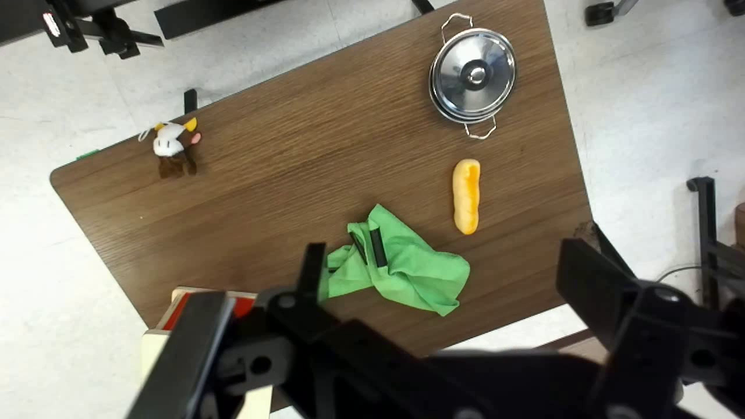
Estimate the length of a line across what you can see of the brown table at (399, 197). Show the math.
True span: about 61.8 cm
Edges: (134, 307), (571, 127)
Apparent span = sqrt((571 - 134)^2 + (307 - 127)^2) = 473 px
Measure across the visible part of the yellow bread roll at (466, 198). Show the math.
True span: about 9.8 cm
Edges: (466, 159), (466, 234)
Apparent span = 234 - 159 = 75 px
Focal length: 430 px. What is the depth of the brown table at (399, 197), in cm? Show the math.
Depth = focal length * true span / apparent span = 430 * 61.8 / 473 = 56.2 cm
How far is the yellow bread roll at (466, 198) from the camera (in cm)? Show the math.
Depth = focal length * true span / apparent span = 430 * 9.8 / 75 = 56.2 cm
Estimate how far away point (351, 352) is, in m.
0.089
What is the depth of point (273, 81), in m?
0.497
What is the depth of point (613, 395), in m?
0.073
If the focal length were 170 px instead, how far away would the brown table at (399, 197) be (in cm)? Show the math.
Depth = focal length * true span / apparent span = 170 * 61.8 / 473 = 22.2 cm
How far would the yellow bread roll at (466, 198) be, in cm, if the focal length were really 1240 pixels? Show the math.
Depth = focal length * true span / apparent span = 1240 * 9.8 / 75 = 162.0 cm
